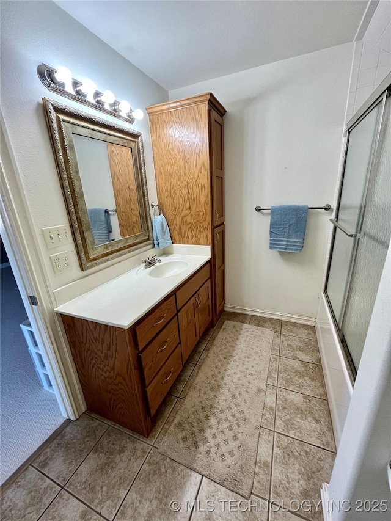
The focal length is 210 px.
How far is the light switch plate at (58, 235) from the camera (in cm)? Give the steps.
Edges: (43, 239), (70, 232)
Physical span ~ 15.7 cm
Span in the image = sqrt((70 - 43)**2 + (239 - 232)**2) = 28 px
Depth = focal length * physical span / span in the image = 210 * 15.7 / 28 = 117.8 cm
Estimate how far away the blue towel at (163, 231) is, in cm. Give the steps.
Edges: (156, 215), (163, 248)
Physical span ~ 31.7 cm
Span in the image = sqrt((163 - 156)**2 + (248 - 215)**2) = 34 px
Depth = focal length * physical span / span in the image = 210 * 31.7 / 34 = 195.8 cm
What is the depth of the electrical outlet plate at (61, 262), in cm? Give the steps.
Edges: (51, 264), (71, 258)
Physical span ~ 11.6 cm
Span in the image = sqrt((71 - 51)**2 + (264 - 258)**2) = 21 px
Depth = focal length * physical span / span in the image = 210 * 11.6 / 21 = 116.0 cm
